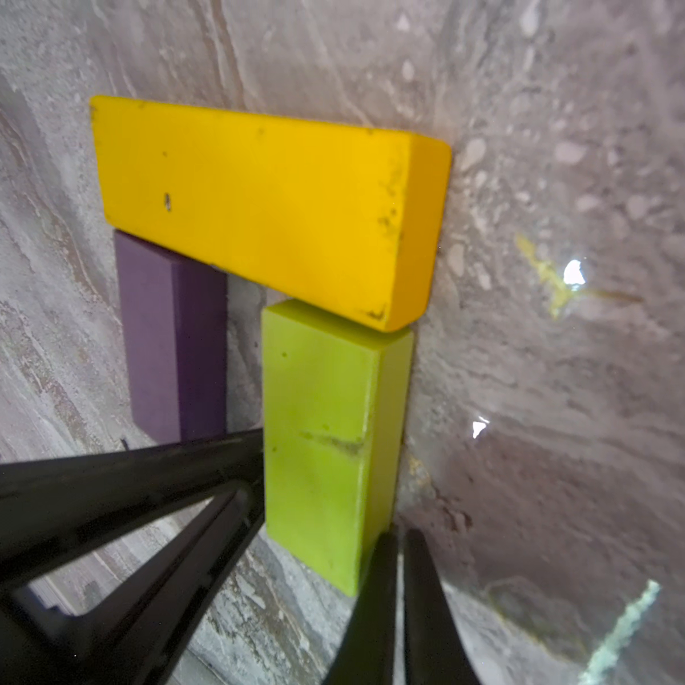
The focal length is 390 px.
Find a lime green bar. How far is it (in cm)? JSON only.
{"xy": [337, 369], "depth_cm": 7.4}
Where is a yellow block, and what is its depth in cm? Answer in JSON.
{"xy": [306, 205], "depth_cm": 6.7}
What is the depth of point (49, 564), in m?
0.069
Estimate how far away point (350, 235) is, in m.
0.064
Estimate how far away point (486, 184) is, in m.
0.066
